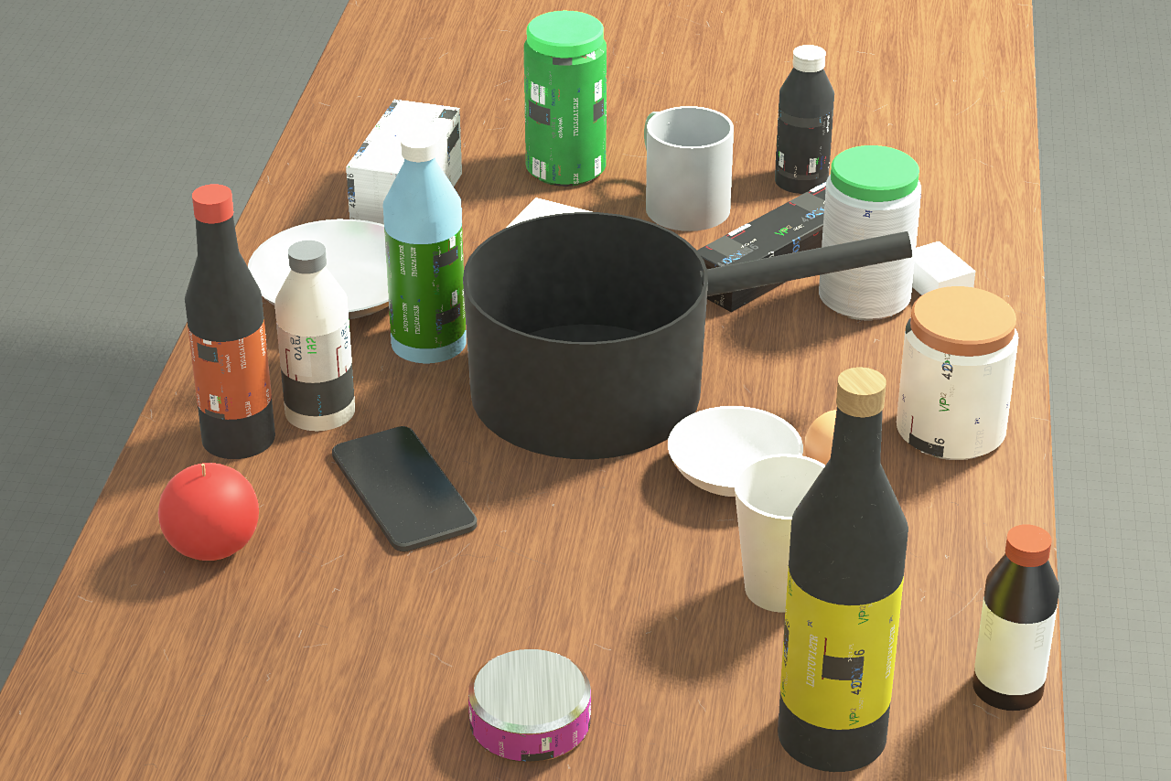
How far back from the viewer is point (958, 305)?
1.830m

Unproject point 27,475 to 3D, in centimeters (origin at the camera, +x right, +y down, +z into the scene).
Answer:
(-76.0, 11.5, 312.6)

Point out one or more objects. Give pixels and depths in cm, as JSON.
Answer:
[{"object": "mug", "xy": [688, 167], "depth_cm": 210.8}, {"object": "pot", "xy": [606, 301], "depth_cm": 199.7}]

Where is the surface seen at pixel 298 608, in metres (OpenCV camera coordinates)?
(-0.214, 0.163, 1.710)

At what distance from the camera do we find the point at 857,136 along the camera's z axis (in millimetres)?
2294

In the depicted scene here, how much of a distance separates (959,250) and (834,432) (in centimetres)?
71.5

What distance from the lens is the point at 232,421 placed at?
6.030 feet

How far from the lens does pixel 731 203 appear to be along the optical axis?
218.8 cm

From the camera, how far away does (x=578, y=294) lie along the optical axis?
199.5 centimetres

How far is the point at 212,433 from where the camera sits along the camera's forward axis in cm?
185.0

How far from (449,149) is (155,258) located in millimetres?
1499

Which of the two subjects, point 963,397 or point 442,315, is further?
point 442,315

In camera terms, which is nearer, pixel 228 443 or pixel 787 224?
pixel 228 443

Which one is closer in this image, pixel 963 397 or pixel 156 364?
pixel 963 397

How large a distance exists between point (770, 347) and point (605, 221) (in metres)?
0.183

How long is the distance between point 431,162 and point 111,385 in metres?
1.530

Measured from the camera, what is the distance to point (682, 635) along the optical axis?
5.530ft

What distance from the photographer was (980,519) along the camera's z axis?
1.795m
